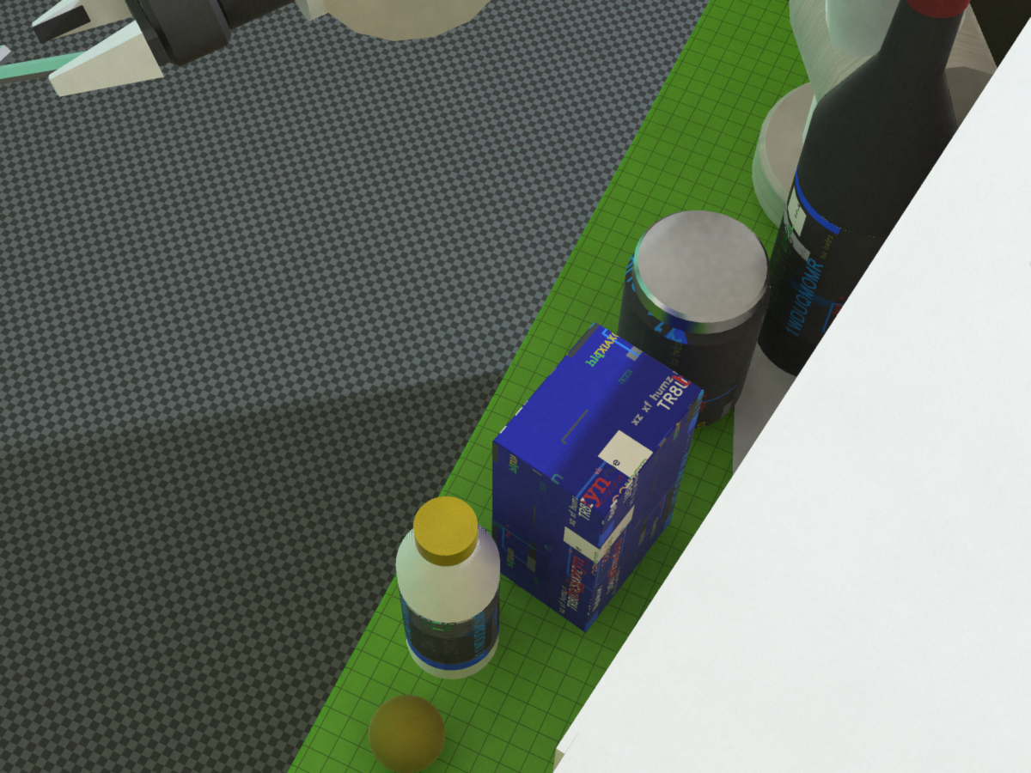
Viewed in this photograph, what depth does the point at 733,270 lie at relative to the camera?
777 mm

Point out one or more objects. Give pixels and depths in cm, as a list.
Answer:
- box (590, 473): 68.1 cm
- jar (698, 302): 76.6 cm

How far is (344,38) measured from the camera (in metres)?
1.951

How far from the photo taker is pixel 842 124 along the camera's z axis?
718mm

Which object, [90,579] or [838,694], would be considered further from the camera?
[90,579]

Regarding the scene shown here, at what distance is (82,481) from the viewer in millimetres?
1621

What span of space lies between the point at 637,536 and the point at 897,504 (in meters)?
0.266

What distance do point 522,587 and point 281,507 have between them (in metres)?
0.837

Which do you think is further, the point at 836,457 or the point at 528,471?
the point at 528,471

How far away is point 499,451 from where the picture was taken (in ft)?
2.273

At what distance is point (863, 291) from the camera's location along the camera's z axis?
1.847 feet

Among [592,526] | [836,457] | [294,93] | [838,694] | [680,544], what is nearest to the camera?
[838,694]

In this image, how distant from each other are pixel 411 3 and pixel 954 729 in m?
0.473

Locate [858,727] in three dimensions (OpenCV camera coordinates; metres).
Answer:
(0.112, 0.112, 0.478)

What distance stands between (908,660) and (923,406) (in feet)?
0.326

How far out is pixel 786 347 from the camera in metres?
0.867

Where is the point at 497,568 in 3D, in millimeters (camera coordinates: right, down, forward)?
(-9, 89, 712)

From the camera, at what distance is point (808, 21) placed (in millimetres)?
855
